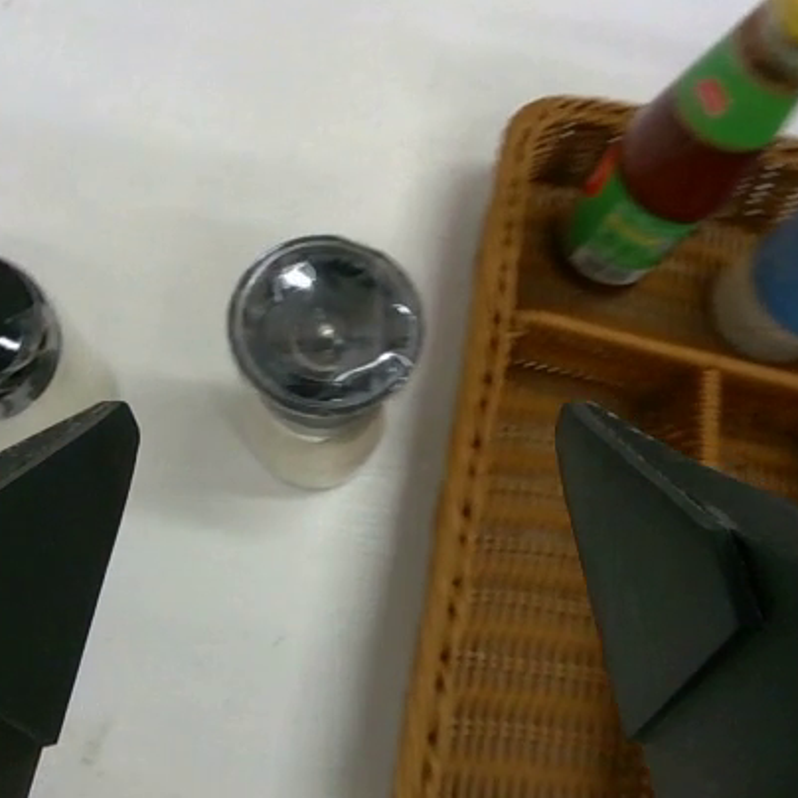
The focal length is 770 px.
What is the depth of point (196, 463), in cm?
35.4
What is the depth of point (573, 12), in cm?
47.8
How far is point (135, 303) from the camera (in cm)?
37.9
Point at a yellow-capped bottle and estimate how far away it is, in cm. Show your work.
Location: (690, 145)
Endpoints: (680, 75), (764, 148)
Apparent size = sqrt((764 - 680)^2 + (148 - 75)^2) = 111 px
True size: about 4.0 cm
Depth = focal length * true size / apparent size = 770 * 4.0 / 111 = 27.7 cm
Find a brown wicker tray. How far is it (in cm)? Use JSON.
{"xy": [510, 708], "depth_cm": 32.1}
